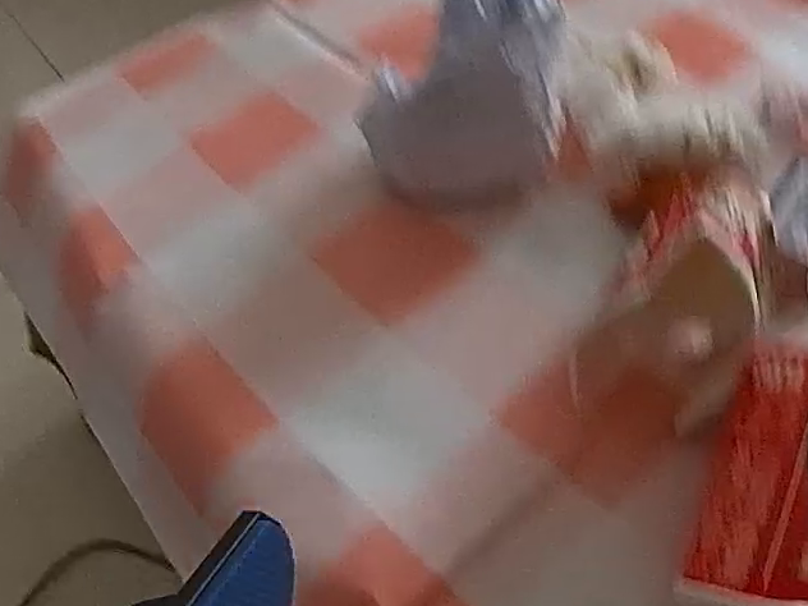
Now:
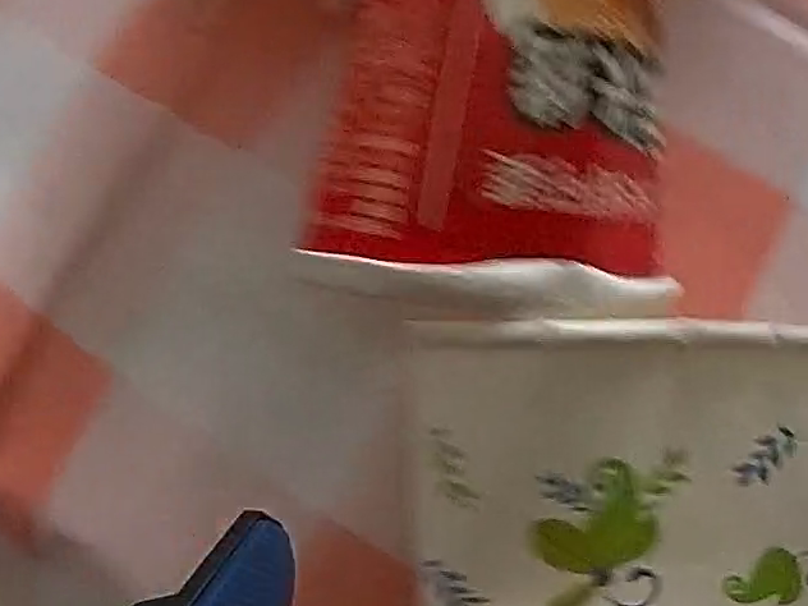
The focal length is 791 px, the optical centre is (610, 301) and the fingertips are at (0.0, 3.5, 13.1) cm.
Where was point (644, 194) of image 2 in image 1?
out of view
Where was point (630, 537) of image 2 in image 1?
out of view
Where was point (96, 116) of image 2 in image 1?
[494, 452]
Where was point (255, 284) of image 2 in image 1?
[612, 593]
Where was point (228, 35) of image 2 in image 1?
[596, 423]
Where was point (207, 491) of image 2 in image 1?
out of view
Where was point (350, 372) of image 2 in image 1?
out of view
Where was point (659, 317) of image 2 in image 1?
out of view
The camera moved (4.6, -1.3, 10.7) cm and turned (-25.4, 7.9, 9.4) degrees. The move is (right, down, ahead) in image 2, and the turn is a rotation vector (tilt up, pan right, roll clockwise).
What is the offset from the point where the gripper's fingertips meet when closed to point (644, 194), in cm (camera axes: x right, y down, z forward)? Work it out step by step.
Match in image 1: out of view, so can't triangulate
Estimated depth ≈ 13.6 cm
Right of the camera = (x − centre x) × depth ÷ focal length = (644 − 610) × 13.6 ÷ 791 = 0.6 cm
Down from the camera = (y − centre y) × depth ÷ focal length = (194 − 301) × 13.6 ÷ 791 = -1.8 cm
Offset = (right, down, depth) − fingertips = (0.6, -1.8, 13.6) − (0.0, 3.5, 13.1) = (0.6, -5.3, 0.5) cm
Between the fingers? no
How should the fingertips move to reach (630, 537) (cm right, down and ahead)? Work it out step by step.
Match in image 1: out of view, so can't triangulate
Estimated depth ≈ 13.0 cm
Right of the camera = (x − centre x) × depth ÷ focal length = (630 − 610) × 13.0 ÷ 791 = 0.3 cm
Down from the camera = (y − centre y) × depth ÷ focal length = (537 − 301) × 13.0 ÷ 791 = 3.9 cm
Offset = (right, down, depth) − fingertips = (0.3, 3.9, 13.0) − (0.0, 3.5, 13.1) = (0.3, 0.4, -0.1) cm
Between the fingers? yes
